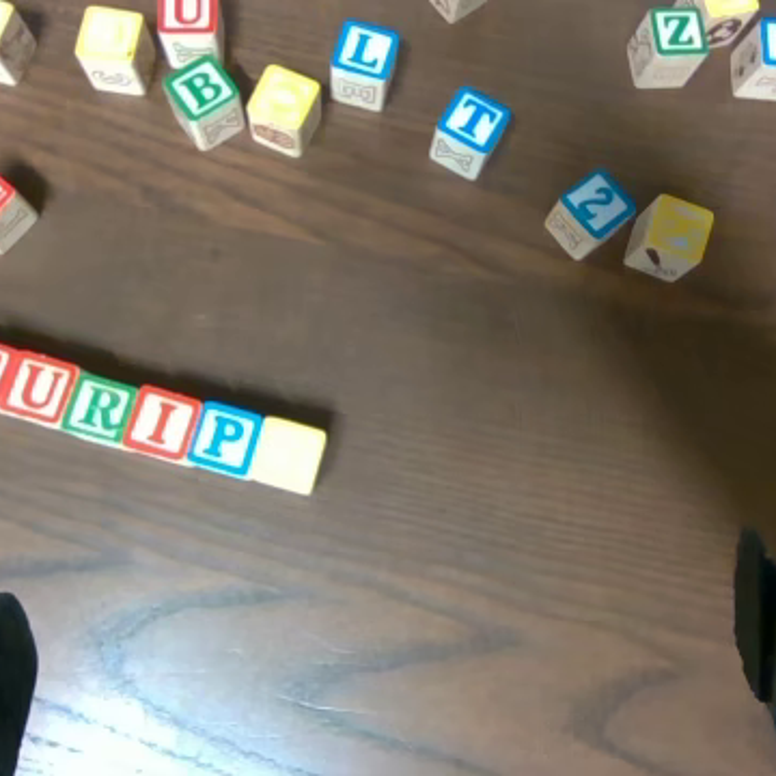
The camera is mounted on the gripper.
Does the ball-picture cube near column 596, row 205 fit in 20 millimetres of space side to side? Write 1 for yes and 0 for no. 0
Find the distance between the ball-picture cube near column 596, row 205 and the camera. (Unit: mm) Looks like 355 millimetres.
